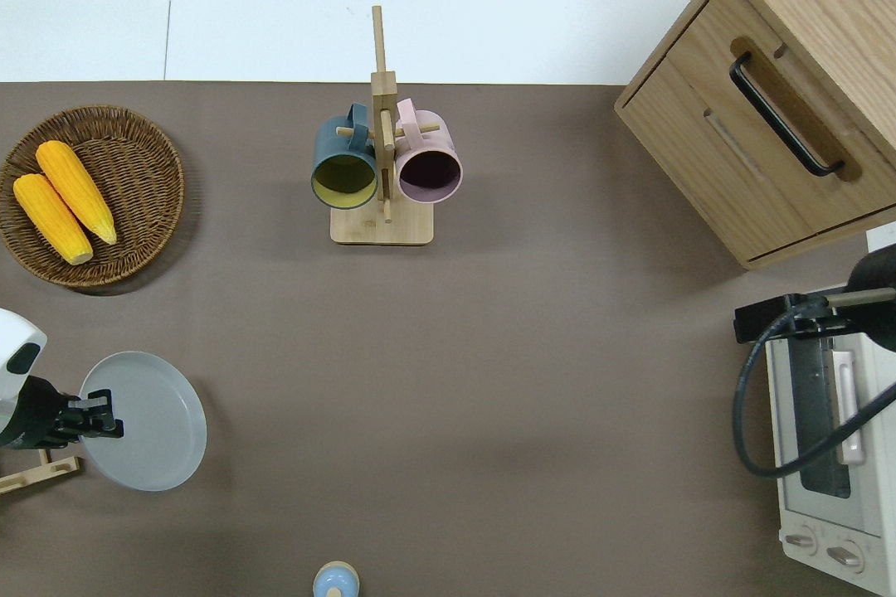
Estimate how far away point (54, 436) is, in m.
0.624
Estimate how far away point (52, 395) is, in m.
0.584
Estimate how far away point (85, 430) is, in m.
0.637
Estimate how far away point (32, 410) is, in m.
0.557
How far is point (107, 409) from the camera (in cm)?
61.9
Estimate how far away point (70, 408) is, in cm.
59.8
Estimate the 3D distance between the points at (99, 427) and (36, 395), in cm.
11.1
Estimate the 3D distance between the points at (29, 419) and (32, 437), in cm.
2.5
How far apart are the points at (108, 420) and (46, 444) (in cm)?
7.6
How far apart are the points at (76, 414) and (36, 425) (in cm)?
4.6
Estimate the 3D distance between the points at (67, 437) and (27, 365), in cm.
14.2
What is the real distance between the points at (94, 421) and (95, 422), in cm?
0.2
